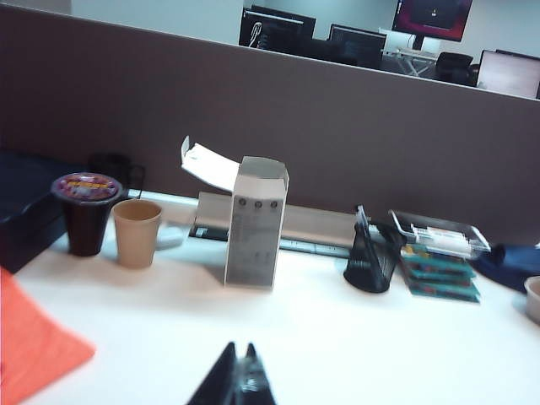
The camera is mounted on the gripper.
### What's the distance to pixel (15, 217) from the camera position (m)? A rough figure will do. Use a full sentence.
The z-distance from the camera to pixel (15, 217) is 0.54 m.

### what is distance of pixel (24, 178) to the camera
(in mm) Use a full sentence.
The estimated depth of pixel (24, 178) from the camera is 649 mm.

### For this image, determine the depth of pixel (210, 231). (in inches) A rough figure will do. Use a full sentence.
In camera coordinates, pixel (210, 231) has a depth of 30 in.

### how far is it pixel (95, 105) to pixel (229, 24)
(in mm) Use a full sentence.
The vector from pixel (95, 105) to pixel (229, 24) has a length of 724 mm.

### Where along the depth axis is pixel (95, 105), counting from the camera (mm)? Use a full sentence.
The camera sees pixel (95, 105) at a depth of 755 mm.

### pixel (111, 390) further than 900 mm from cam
no

